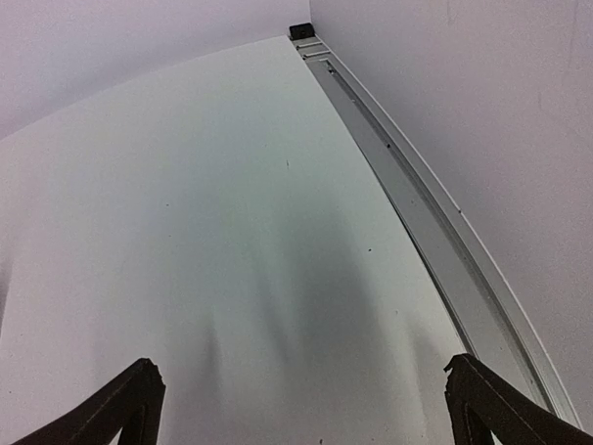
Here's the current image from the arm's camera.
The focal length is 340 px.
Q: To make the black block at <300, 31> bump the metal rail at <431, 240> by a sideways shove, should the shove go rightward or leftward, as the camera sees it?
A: rightward
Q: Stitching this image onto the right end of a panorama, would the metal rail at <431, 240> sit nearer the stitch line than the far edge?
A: no
